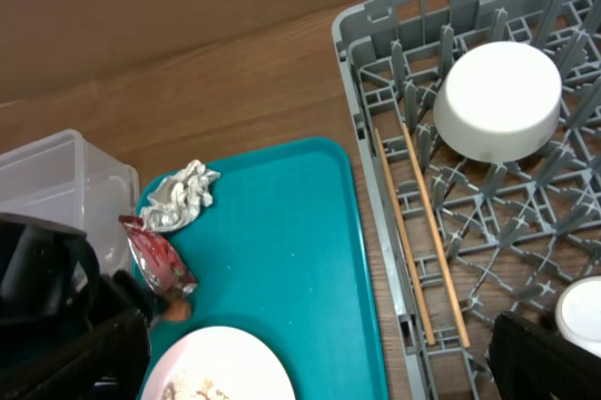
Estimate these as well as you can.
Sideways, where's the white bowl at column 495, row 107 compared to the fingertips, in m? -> Right by 0.158m
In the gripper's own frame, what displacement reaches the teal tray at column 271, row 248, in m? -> Left by 0.060m, down by 0.166m and forward by 0.302m
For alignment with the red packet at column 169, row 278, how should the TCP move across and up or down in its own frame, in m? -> Left by 0.179m and down by 0.193m
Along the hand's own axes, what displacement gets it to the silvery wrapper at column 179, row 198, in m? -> Left by 0.180m, down by 0.120m and forward by 0.347m
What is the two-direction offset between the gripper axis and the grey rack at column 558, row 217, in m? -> Right by 0.236m and down by 0.094m
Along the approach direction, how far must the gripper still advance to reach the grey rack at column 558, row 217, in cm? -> 24.6cm
